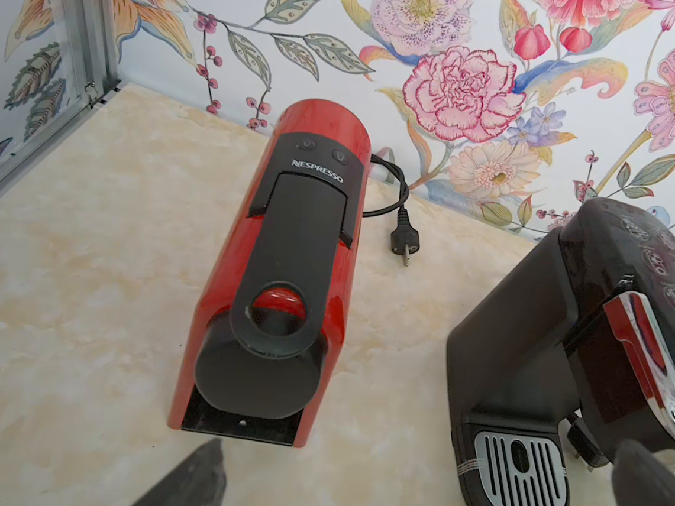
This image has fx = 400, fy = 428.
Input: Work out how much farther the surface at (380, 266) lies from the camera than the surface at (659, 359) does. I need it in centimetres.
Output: 29.3 cm
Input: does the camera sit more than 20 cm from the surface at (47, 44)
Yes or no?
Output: yes
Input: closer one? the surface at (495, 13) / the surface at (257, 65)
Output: the surface at (495, 13)
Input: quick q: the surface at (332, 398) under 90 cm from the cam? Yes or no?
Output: yes
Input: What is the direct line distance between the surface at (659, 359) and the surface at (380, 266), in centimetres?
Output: 32.4 cm
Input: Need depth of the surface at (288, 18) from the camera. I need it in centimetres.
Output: 49.1 cm
